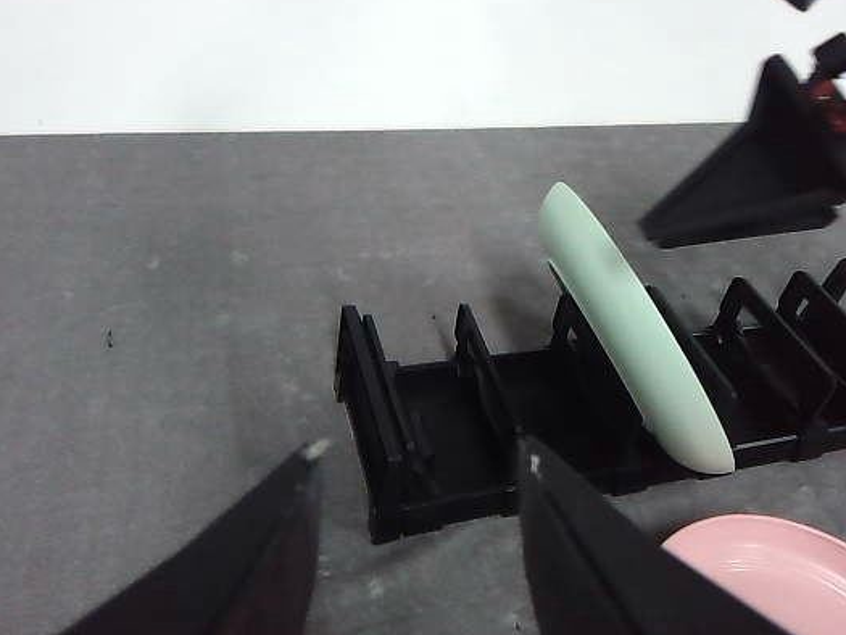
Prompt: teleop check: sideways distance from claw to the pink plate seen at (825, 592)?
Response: 9.3 inches right.

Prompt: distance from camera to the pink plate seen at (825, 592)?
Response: Approximately 17.0 inches.

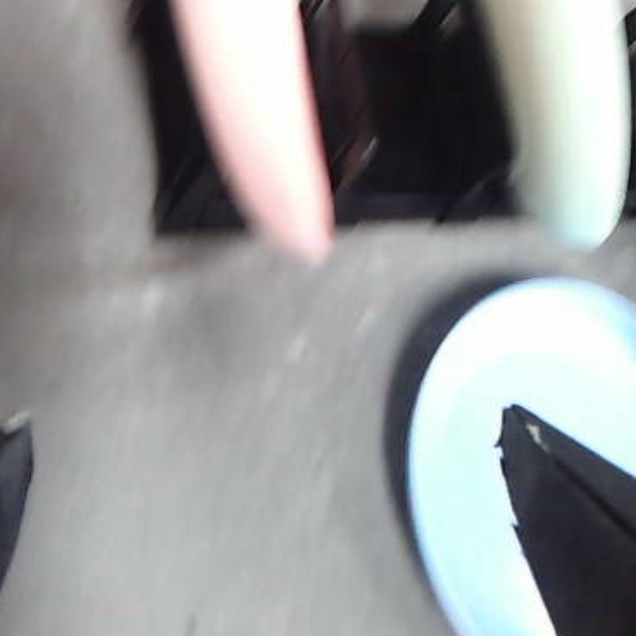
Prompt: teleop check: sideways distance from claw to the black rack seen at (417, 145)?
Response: 3.2 inches right.

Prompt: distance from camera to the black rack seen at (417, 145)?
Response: Approximately 16.8 inches.

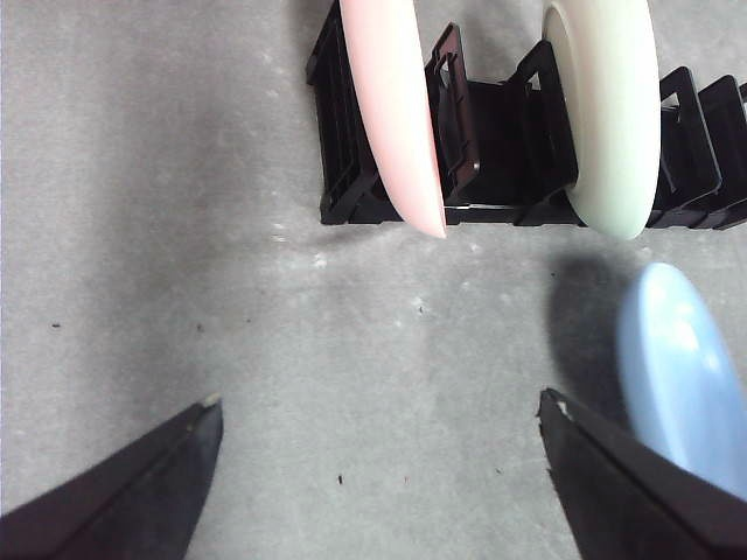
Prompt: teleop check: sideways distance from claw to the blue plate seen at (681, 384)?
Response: 8.2 inches right.

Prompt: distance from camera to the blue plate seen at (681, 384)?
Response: Approximately 14.7 inches.

